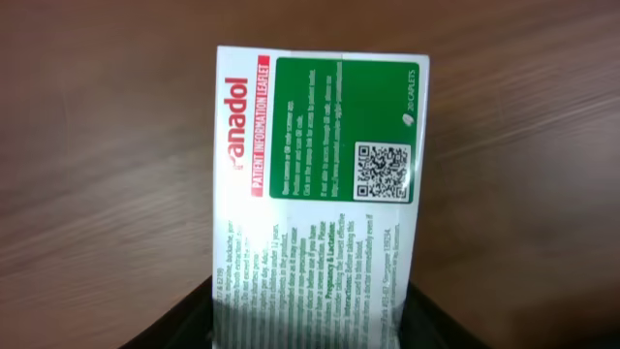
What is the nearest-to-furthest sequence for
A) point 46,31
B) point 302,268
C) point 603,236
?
point 302,268 → point 603,236 → point 46,31

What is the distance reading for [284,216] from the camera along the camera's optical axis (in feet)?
0.242

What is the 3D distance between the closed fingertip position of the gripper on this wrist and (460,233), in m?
0.097

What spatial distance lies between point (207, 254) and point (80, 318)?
0.075m

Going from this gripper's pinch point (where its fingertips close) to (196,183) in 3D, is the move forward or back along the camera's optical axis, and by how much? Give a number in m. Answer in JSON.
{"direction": "forward", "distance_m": 0.070}

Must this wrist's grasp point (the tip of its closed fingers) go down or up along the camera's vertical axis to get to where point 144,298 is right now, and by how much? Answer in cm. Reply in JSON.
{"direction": "down", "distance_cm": 3.0}

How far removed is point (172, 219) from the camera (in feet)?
0.540

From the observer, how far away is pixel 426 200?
0.518ft

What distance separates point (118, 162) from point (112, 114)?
1.03 inches

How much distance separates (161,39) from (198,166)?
73 millimetres

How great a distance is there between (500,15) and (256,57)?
0.495 ft

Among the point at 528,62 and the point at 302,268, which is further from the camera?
the point at 528,62

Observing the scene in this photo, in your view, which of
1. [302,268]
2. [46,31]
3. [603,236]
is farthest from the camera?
[46,31]

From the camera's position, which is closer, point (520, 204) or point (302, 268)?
point (302, 268)

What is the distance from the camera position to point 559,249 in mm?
153

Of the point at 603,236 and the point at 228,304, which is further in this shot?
the point at 603,236

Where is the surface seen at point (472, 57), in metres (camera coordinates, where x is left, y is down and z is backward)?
(-0.083, -0.060, -0.160)

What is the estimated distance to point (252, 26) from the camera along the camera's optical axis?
167 millimetres

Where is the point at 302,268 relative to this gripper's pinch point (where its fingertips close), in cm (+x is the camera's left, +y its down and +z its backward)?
(0.1, -1.2, 2.1)

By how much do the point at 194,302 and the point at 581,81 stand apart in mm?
199

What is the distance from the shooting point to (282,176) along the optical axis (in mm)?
74

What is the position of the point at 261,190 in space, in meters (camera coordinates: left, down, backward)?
(0.012, 0.004, -0.074)

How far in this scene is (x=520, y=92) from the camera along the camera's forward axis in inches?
6.23

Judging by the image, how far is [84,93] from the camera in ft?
0.559

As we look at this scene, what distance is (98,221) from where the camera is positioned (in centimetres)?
16.7

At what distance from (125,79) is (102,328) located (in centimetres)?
13.2

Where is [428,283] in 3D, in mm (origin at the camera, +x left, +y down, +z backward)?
(-59, 54, -156)
